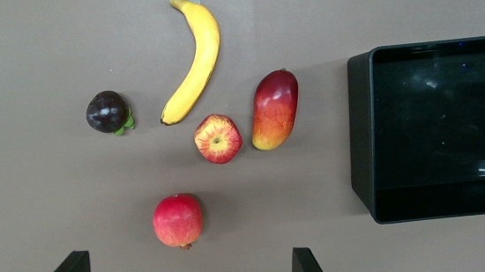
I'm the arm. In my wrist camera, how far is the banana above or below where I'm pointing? Up: 18.4 centimetres.
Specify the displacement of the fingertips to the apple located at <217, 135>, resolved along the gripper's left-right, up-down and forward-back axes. Right: 1.3 centimetres; up: 2.4 centimetres; forward: 32.4 centimetres.
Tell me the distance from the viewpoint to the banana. 48.8 centimetres.
